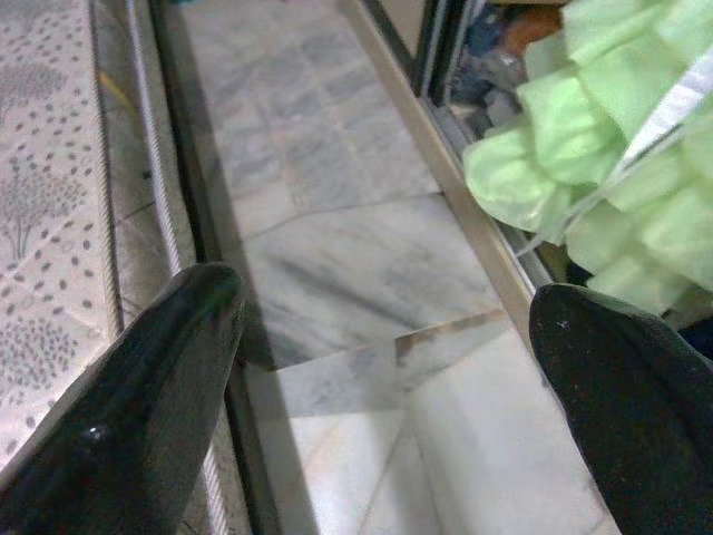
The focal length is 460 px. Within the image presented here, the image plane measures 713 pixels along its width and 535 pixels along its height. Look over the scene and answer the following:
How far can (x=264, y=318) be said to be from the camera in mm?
816

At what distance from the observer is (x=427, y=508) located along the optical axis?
0.673 metres

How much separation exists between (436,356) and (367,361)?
0.120 m

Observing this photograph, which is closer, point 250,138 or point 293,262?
point 293,262

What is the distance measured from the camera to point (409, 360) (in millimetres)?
776

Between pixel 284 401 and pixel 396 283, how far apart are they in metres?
0.287

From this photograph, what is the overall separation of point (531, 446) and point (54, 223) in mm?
706

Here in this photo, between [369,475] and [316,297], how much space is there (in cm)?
31.4

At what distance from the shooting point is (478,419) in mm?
731

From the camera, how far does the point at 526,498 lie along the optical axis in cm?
67.6

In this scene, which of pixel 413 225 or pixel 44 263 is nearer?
pixel 44 263

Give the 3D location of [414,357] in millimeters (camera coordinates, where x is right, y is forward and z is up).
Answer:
(92, 779, -154)

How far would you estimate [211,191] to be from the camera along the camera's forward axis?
94.0 centimetres

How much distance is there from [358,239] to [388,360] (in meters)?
0.246

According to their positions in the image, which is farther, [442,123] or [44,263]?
[442,123]

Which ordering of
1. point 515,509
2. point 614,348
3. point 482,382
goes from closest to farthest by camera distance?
point 614,348
point 515,509
point 482,382

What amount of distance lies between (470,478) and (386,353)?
0.234 m

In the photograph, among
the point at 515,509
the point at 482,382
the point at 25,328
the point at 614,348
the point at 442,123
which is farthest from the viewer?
the point at 442,123

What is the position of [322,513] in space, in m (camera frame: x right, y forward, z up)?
(-0.058, 0.673, -0.367)

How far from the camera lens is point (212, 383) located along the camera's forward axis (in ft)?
0.276

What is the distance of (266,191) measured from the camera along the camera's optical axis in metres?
0.938

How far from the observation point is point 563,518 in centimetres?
66.3

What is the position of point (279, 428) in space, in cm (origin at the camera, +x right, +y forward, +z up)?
(-13.5, 73.5, -26.3)
